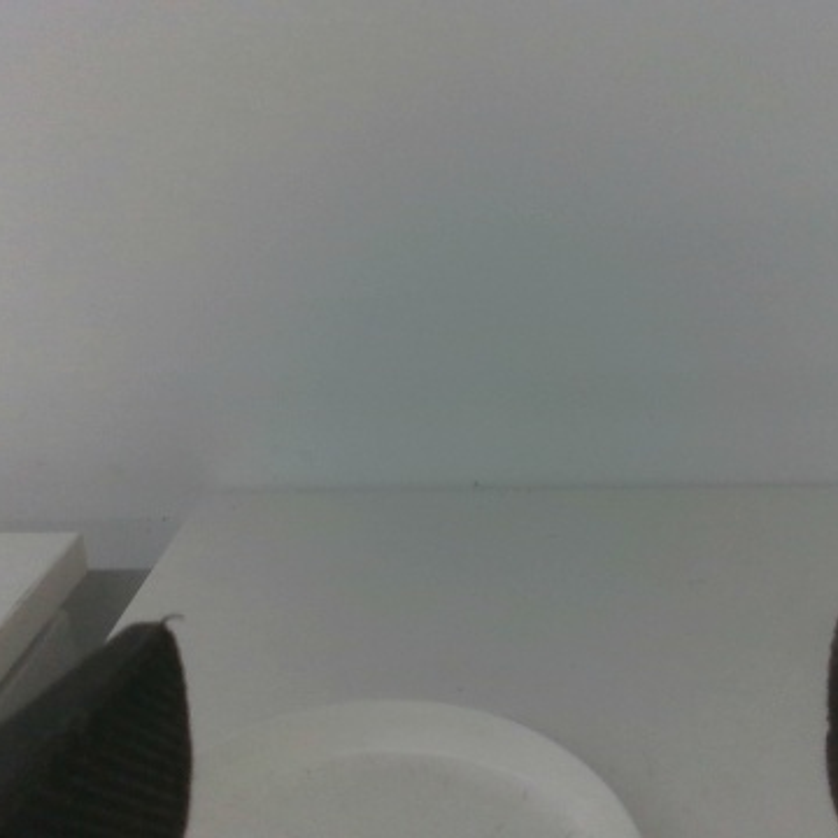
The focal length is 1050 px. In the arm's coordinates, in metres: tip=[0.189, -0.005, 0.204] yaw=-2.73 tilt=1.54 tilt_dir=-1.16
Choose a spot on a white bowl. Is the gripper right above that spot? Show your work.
White bowl: pixel (408, 780)
Spot straight below the gripper: below the picture
Error right in the picture ~ -0.027 m
Error up in the picture ~ 0.226 m
Picture right, in the arm's axes = (cos(yaw), sin(yaw)) = (cos(-2.73), sin(-2.73)) = (-0.916, -0.400)
Picture up, in the arm's axes = (-sin(yaw), cos(yaw)) = (0.400, -0.916)
Move = error right * picture right + error up * picture up = -0.027 * (-0.916, -0.400) + 0.226 * (0.400, -0.916) = (0.115, -0.196) m
Goal = tip + move = (0.189, -0.005) + (0.115, -0.196) = (0.304, -0.201) m
Length of the move = sqrt(0.115**2 + (-0.196)**2) = 0.227 m
Lined up (within 0.02 m)? 0.227 >= 0.02, so no
